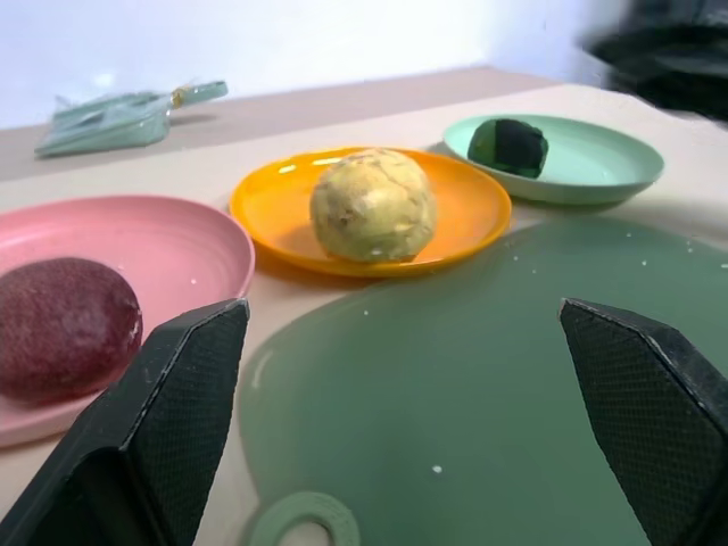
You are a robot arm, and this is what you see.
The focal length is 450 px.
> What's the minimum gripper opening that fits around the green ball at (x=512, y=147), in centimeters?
4.1 cm
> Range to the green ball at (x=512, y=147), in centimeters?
35.8 cm
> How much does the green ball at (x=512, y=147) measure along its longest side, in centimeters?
6.2 cm
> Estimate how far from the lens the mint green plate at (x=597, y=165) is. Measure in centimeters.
43.6 cm
